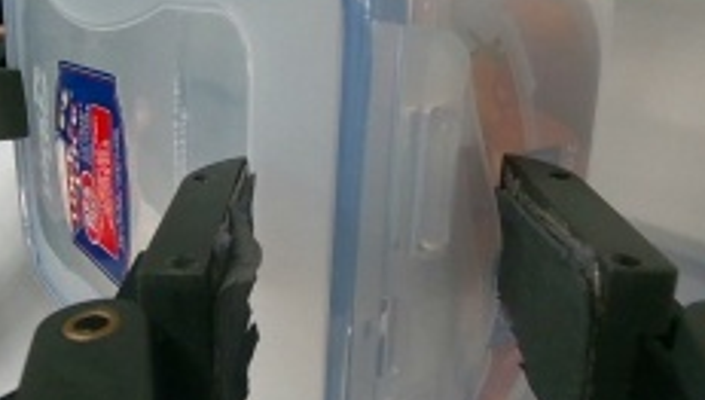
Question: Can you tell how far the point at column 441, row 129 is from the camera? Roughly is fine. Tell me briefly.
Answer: From the viewpoint of this photo, the point at column 441, row 129 is 9 centimetres away.

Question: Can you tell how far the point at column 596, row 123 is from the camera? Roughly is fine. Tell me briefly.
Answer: From the viewpoint of this photo, the point at column 596, row 123 is 20 centimetres away.

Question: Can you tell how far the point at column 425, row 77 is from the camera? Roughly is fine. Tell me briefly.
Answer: From the viewpoint of this photo, the point at column 425, row 77 is 9 centimetres away.

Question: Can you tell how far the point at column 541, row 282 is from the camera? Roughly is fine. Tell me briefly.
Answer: From the viewpoint of this photo, the point at column 541, row 282 is 9 centimetres away.

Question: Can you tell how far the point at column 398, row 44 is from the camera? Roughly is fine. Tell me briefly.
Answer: From the viewpoint of this photo, the point at column 398, row 44 is 8 centimetres away.

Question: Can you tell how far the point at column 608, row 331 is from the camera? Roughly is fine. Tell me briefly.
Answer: From the viewpoint of this photo, the point at column 608, row 331 is 8 centimetres away.

